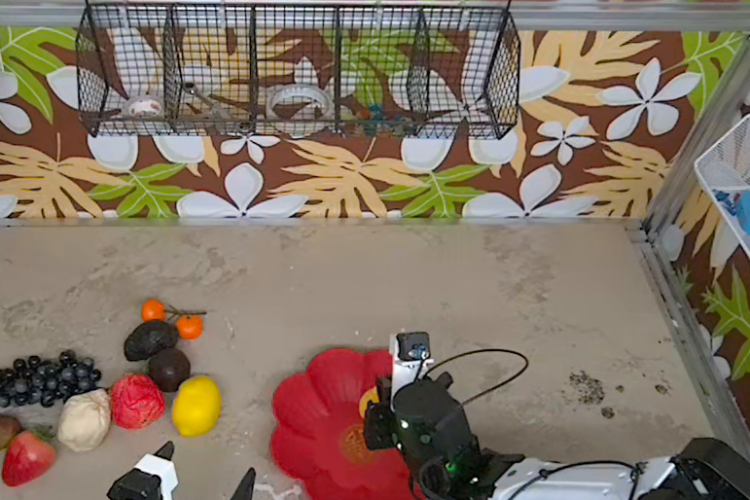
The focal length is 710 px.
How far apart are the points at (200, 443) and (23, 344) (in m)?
0.33
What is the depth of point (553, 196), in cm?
122.9
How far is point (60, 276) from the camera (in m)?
1.17
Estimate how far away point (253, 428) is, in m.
0.97
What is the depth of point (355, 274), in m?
1.16
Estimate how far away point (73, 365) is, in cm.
100.0
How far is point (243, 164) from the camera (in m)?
1.18
